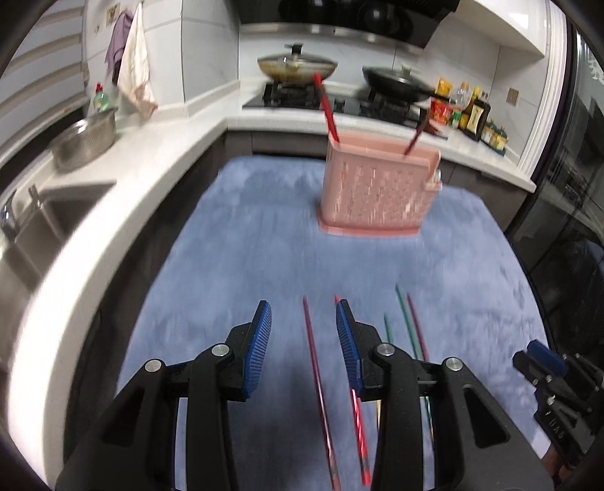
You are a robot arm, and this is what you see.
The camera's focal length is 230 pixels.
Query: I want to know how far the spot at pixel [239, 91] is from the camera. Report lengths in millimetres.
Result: 915mm
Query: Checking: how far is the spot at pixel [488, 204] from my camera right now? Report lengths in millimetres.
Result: 768mm
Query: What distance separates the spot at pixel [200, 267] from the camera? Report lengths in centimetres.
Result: 30.7cm
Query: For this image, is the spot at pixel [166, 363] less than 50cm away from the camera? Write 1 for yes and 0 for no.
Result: 1
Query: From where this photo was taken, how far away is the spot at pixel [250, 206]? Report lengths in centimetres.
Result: 40.1cm
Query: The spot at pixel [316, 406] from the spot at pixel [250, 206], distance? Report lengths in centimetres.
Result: 32.9cm
